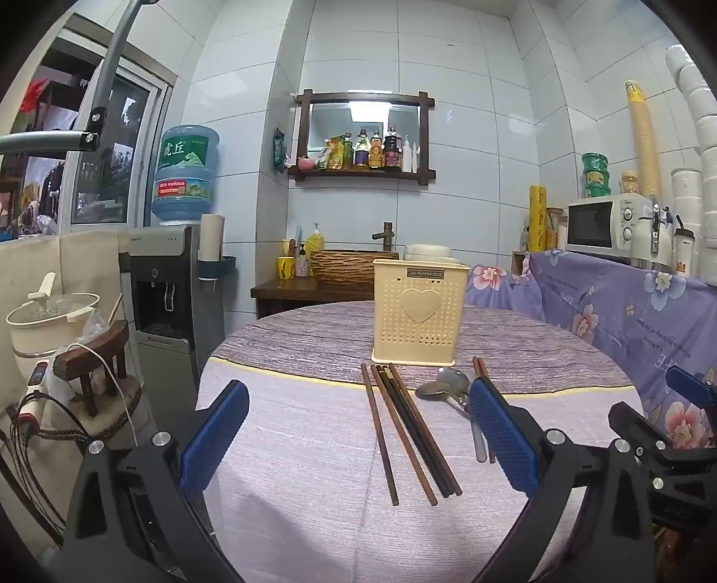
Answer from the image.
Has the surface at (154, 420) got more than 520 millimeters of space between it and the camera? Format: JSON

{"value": true}

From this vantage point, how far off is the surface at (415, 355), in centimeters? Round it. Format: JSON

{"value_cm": 41}

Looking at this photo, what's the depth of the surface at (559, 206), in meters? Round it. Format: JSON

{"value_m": 1.14}

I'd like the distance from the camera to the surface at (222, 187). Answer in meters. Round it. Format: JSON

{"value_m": 1.01}

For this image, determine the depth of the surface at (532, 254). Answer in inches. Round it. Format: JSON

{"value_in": 46}

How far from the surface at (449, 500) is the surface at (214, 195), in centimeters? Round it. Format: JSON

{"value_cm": 126}

